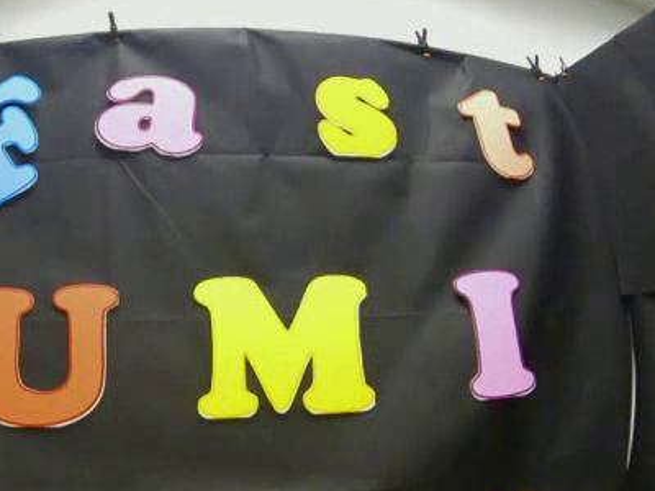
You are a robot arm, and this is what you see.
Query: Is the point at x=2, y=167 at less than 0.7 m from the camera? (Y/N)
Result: N
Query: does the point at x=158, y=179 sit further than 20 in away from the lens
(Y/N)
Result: Y
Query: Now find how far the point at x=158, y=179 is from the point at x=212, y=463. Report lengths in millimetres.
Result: Looks like 672 mm.
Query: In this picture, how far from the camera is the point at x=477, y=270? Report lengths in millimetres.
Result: 1174 mm.
